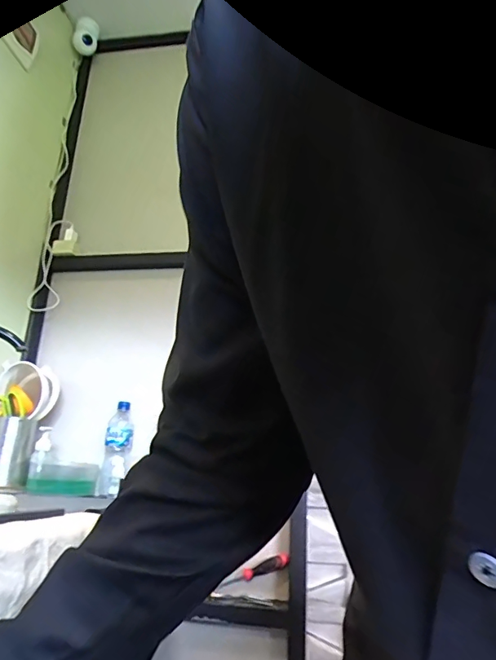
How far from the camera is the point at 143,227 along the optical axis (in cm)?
157.6

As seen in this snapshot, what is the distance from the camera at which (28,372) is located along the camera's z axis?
1.24 metres

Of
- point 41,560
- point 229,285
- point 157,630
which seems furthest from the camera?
point 41,560

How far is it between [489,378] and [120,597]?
0.27 m

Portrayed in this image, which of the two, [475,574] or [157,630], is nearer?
[475,574]

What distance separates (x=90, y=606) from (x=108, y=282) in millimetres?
1212

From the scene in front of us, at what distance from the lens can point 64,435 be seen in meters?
1.23

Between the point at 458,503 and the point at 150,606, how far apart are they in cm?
21.9

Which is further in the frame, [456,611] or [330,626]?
[330,626]

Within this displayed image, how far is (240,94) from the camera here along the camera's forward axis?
23.2 centimetres

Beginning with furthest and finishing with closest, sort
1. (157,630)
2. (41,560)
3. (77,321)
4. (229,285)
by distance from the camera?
(77,321), (41,560), (157,630), (229,285)

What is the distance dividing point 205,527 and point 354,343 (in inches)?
6.74

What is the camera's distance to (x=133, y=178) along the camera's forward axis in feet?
5.09

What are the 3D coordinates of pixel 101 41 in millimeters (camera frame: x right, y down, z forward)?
(-471, -927, 1487)

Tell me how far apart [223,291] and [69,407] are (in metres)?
1.10

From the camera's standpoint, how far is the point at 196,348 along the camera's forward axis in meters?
0.30

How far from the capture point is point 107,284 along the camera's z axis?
141.3 centimetres

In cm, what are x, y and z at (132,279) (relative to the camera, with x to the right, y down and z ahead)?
(-37.2, -16.2, 149.2)

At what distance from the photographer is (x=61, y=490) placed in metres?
1.07

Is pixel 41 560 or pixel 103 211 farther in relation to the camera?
pixel 103 211

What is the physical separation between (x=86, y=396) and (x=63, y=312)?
251 mm

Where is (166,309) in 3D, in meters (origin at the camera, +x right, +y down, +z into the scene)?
(-0.280, -0.072, 1.594)

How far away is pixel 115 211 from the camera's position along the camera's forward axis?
1501mm
